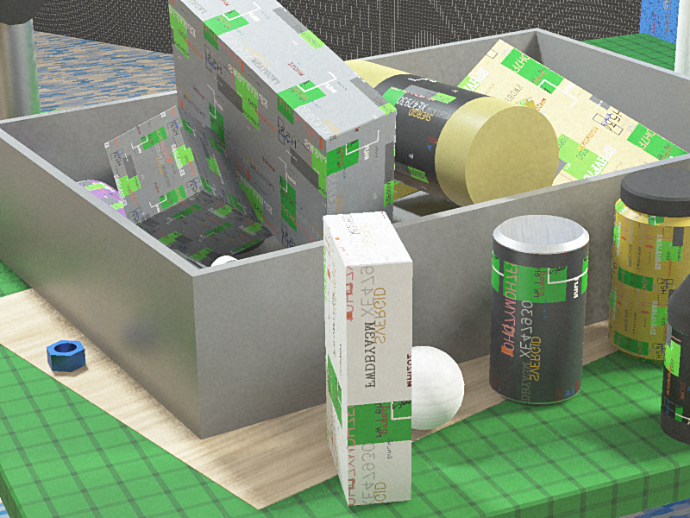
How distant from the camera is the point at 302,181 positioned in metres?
1.135

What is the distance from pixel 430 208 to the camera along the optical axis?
1452mm

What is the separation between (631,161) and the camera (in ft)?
4.492

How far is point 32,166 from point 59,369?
17.9 centimetres

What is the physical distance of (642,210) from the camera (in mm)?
1110

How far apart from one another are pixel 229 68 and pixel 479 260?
237 mm

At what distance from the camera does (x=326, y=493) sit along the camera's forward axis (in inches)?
38.77

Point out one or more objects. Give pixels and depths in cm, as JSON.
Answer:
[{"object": "bottle", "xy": [463, 139], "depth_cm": 115.0}, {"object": "nut", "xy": [65, 356], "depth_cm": 114.3}]

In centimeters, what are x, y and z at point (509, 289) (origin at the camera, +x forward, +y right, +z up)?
(106.1, 11.3, -2.1)

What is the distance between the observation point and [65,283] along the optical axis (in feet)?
4.006

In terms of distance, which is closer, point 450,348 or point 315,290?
point 315,290

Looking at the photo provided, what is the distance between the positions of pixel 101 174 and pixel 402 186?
275mm

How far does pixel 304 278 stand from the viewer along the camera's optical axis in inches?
41.45

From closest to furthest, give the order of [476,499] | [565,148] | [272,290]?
[476,499], [272,290], [565,148]

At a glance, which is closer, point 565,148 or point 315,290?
point 315,290

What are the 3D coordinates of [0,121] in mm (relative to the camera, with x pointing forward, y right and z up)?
(1326, -295, 118)

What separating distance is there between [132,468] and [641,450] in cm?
33.7

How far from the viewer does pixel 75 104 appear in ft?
13.188
